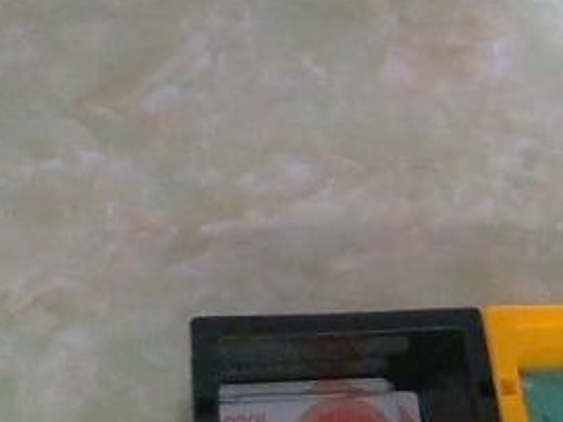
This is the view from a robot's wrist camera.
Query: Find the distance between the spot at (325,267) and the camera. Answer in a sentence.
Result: From where the picture was taken, the spot at (325,267) is about 419 millimeters away.
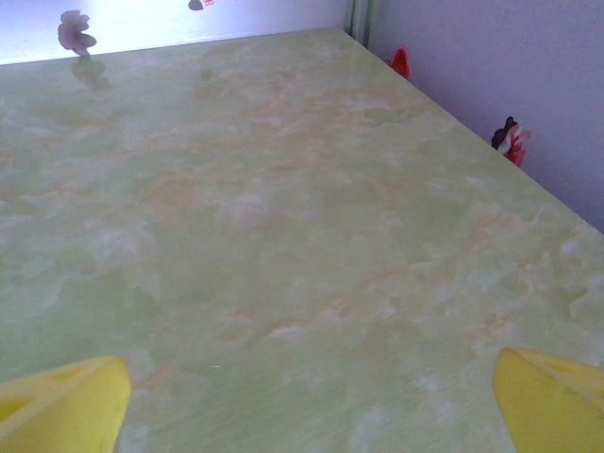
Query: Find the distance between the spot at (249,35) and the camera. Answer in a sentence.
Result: From where the picture was taken, the spot at (249,35) is about 427 millimeters away.
